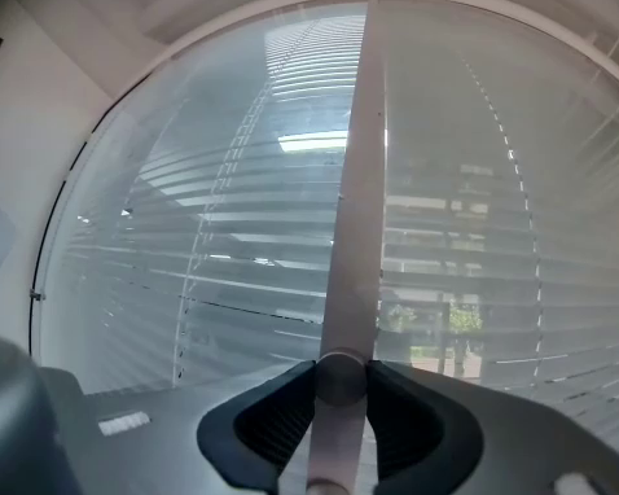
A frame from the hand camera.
<question>How much farther from the camera is point (477, 109) than point (334, 410)?</question>
<answer>Estimated 8 centimetres.</answer>
<question>Tell me how far into the scene point (250, 292) sits, measured from the camera.</question>
<answer>About 17 centimetres from the camera.</answer>
<question>Estimate depth: point (233, 207).</question>
<answer>Looks like 21 centimetres.</answer>
<question>What's the 3D distance point (178, 333) to point (233, 207)?</question>
<answer>About 14 centimetres.</answer>
<question>Check if point (347, 309) is closer to camera than point (481, 224).</question>
<answer>yep</answer>
<question>What distance is point (178, 333) from the camera at?</question>
<answer>Somewhere near 18 centimetres.</answer>
<question>Measure the straight-line distance from point (347, 309) to point (250, 292).</question>
<answer>That's roughly 10 centimetres.</answer>
<question>What is the distance between point (481, 224) and point (477, 109), measured point to point?</question>
<answer>Roughly 17 centimetres in a straight line.</answer>
